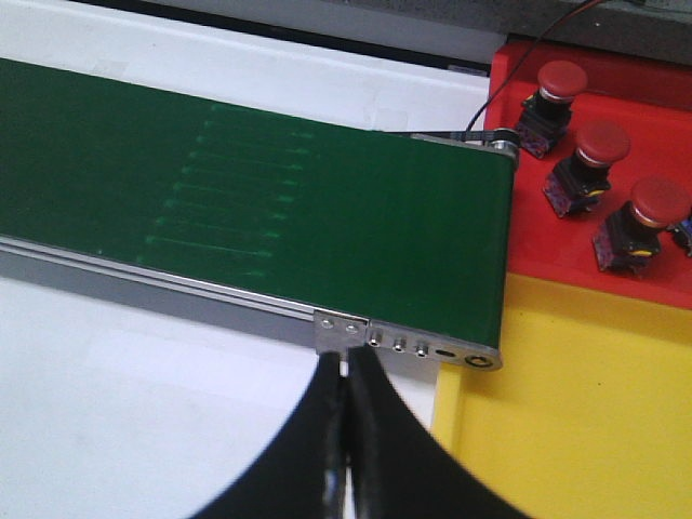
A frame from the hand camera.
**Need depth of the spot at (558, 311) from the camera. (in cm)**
Estimated at 39.0 cm.

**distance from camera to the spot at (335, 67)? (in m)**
0.534 m or so.

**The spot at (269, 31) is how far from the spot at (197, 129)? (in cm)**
About 22.3 cm, straight-line.

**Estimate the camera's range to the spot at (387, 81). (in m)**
I'd estimate 0.525 m.

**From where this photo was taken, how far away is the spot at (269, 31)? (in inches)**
The spot at (269, 31) sits about 22.1 in away.

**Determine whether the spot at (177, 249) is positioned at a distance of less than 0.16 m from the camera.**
no

